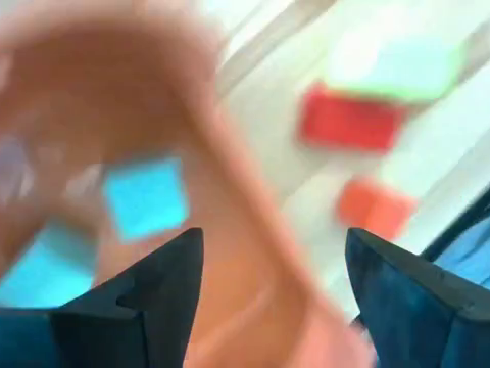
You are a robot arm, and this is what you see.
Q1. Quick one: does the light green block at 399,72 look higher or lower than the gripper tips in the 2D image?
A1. higher

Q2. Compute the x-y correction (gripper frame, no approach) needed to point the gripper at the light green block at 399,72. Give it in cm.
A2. 7.2 centimeters to the right, 5.3 centimeters up

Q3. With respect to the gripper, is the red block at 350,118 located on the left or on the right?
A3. right

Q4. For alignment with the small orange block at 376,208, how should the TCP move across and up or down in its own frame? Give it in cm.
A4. 7.1 centimeters to the right, 2.9 centimeters down

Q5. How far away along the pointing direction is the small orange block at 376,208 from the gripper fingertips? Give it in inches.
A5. 3.8 inches

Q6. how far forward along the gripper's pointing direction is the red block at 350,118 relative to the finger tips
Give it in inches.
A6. 4.0 inches

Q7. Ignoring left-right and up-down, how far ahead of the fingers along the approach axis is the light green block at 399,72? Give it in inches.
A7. 3.7 inches

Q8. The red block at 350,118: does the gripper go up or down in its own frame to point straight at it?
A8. up

